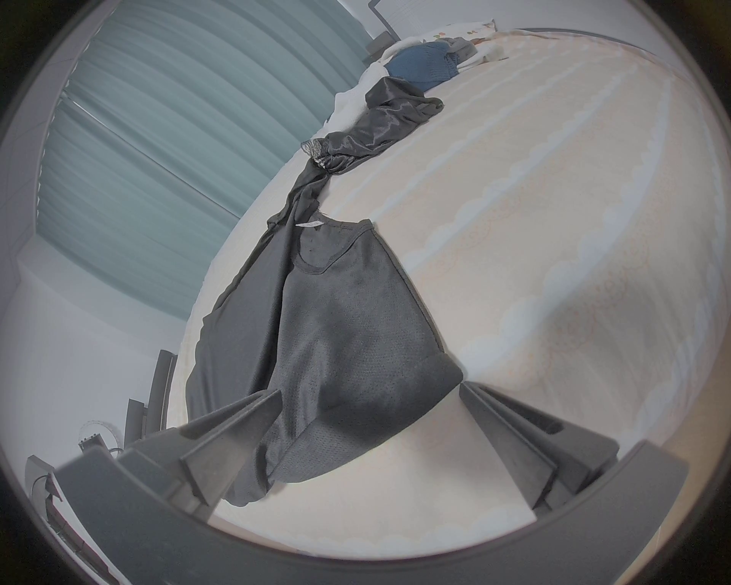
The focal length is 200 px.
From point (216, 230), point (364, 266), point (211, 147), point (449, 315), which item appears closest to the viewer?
point (449, 315)

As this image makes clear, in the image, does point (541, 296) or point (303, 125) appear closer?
point (541, 296)

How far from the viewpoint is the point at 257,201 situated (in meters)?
0.926

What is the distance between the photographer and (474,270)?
0.102 m

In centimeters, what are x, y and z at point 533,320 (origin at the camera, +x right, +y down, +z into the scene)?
(7.8, 1.3, 7.3)

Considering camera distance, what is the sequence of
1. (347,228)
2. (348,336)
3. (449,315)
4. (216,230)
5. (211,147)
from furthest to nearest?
1. (216,230)
2. (211,147)
3. (347,228)
4. (348,336)
5. (449,315)

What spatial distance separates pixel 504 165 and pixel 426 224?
0.267ft

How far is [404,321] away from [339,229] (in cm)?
14.0

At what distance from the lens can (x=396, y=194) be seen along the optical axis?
7.03 inches

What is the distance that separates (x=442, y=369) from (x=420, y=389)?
0.049ft

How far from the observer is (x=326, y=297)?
166 millimetres

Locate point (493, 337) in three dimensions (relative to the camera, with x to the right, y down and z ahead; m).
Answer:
(0.062, 0.021, 0.083)

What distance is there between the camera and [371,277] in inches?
5.71

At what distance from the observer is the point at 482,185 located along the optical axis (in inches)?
4.80

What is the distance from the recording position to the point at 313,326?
154 millimetres

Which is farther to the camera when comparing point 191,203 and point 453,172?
point 191,203

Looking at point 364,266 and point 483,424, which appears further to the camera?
point 364,266

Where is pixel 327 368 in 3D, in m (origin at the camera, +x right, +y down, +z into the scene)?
(-0.024, 0.049, 0.122)

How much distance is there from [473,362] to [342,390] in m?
0.075

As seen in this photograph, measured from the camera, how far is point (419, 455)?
7.8 cm

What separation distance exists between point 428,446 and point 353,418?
0.135 feet

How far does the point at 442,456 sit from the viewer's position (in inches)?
2.82

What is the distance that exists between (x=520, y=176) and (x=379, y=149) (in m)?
0.201
